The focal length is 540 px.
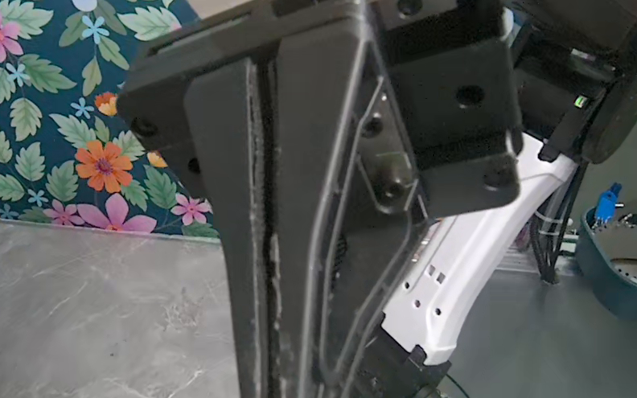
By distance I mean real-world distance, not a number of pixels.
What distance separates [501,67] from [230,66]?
6.5 cm

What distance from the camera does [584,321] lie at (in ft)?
2.455

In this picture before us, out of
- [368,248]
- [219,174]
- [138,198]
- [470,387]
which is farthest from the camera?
[138,198]

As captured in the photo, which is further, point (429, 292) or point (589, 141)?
point (429, 292)

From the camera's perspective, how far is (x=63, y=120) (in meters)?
0.736

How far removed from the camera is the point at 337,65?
0.385ft

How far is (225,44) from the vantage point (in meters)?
0.133

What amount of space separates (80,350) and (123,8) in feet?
1.300

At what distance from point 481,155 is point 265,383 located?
82mm

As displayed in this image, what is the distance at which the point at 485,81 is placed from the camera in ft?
0.453

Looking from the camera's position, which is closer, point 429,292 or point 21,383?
point 429,292

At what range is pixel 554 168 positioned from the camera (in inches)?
17.36

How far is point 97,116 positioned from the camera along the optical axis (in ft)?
2.412

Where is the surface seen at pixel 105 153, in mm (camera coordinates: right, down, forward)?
(-321, -62, 770)

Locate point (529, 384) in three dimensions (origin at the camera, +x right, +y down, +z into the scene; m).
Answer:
(0.239, 0.203, 0.660)

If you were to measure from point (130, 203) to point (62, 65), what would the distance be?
0.225 m

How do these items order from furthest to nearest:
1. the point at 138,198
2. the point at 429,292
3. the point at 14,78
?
the point at 138,198
the point at 14,78
the point at 429,292

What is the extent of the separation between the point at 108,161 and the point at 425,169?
719 mm

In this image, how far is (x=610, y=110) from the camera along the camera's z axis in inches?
16.48

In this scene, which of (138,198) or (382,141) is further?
(138,198)

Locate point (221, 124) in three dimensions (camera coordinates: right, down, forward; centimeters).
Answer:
(-2.4, -1.6, 12.5)

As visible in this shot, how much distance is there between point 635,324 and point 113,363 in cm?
66.4

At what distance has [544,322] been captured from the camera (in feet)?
2.415
